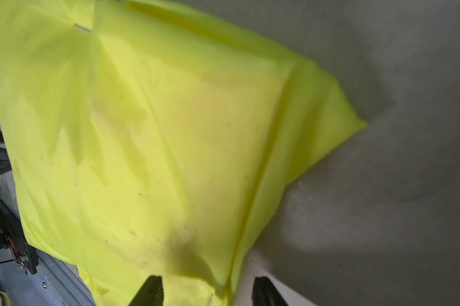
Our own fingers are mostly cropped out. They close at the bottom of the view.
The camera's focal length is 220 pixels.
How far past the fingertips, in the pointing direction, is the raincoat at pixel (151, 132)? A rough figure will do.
0.02 meters

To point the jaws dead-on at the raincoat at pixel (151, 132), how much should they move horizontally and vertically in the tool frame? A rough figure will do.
0.02 meters to the left and 0.06 meters up

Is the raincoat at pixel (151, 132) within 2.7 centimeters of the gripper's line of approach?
no

